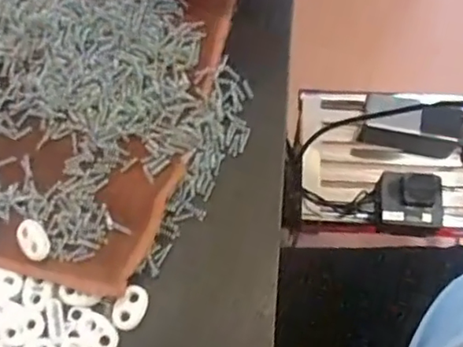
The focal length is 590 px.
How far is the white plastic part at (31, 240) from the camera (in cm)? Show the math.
Opposite edges: (32, 219), (32, 261)
Physical size ~ 2.1 cm
Size in the image = 261 - 219 = 42 px
Depth = focal length * physical size / size in the image = 590 * 2.1 / 42 = 29.5 cm
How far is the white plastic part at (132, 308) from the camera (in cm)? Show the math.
Opposite edges: (144, 289), (116, 328)
Physical size ~ 2.4 cm
Size in the image = sqrt((144 - 116)**2 + (328 - 289)**2) = 48 px
Depth = focal length * physical size / size in the image = 590 * 2.4 / 48 = 29.5 cm
